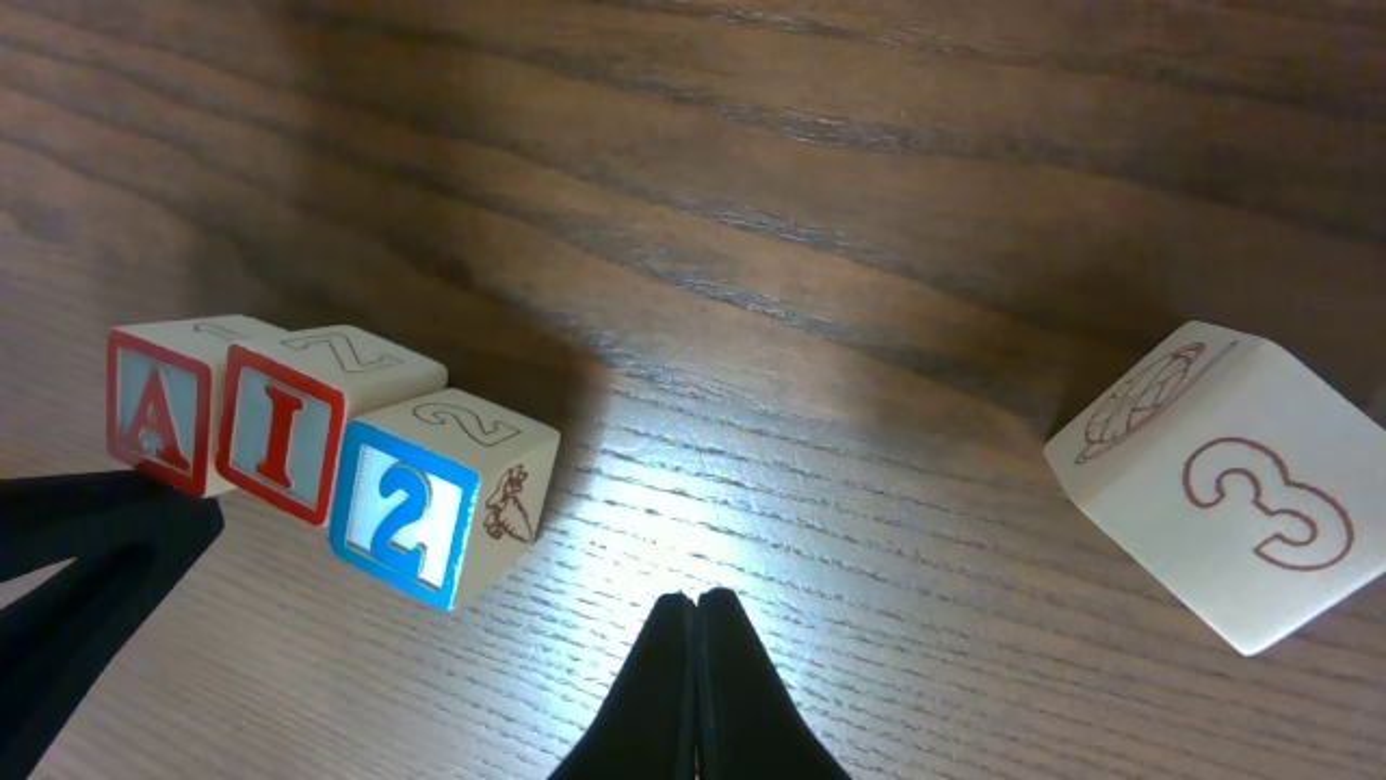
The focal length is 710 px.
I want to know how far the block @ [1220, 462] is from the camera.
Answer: 0.087m
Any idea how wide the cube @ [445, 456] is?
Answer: 0.041m
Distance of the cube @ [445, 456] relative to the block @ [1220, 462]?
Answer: 0.115m
